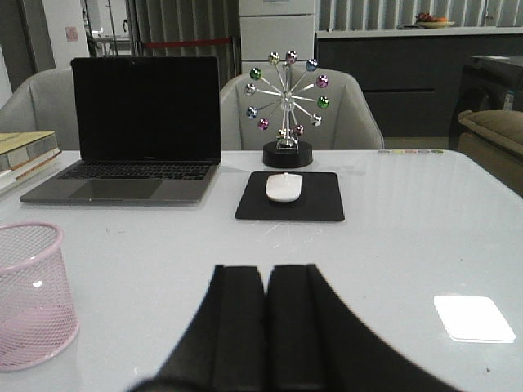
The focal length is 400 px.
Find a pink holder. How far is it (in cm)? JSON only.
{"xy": [38, 320], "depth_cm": 34.1}
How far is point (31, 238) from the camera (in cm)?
38.6
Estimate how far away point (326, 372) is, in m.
0.077
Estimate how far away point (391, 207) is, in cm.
61.7
